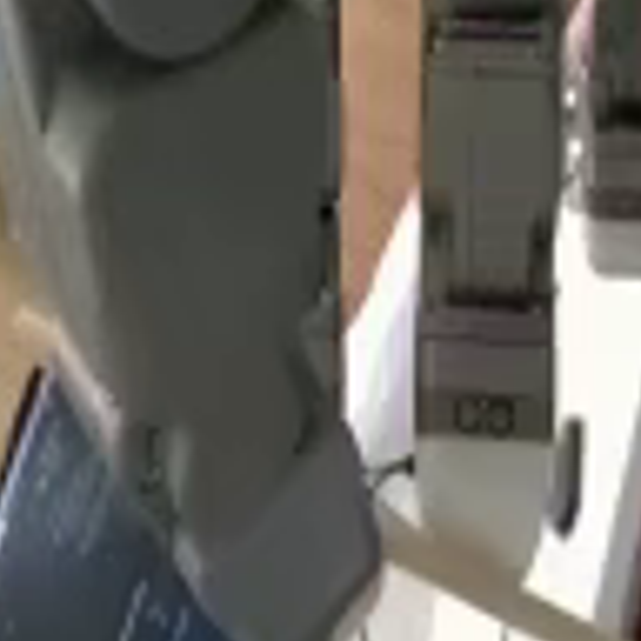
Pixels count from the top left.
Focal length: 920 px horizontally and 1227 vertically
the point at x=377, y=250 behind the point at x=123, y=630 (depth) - 166.2 centimeters
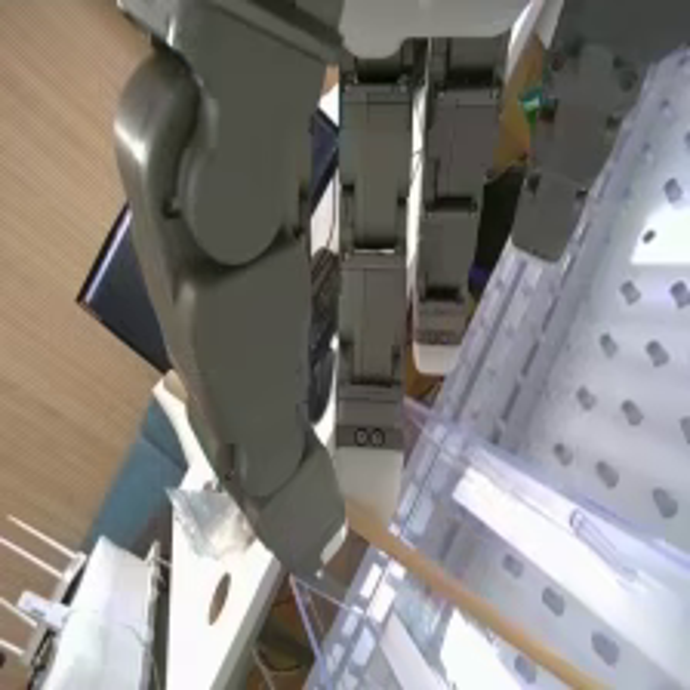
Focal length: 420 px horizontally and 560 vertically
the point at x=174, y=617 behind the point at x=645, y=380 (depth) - 56.9 centimeters
